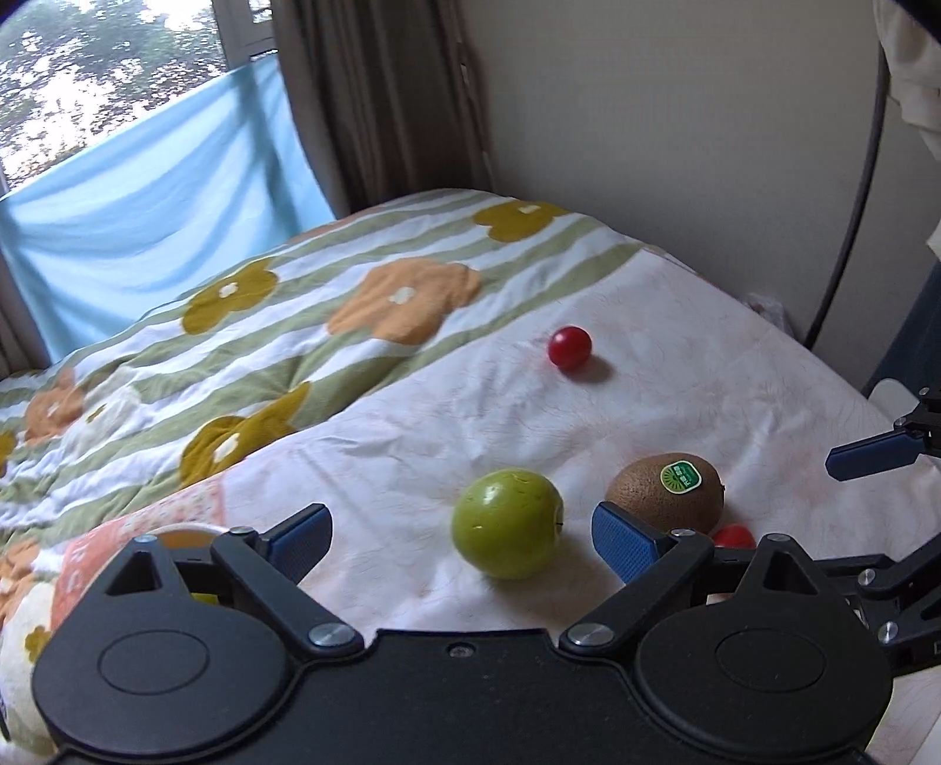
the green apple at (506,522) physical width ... 5.2cm
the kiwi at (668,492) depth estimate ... 19.3cm
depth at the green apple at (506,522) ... 18.9cm
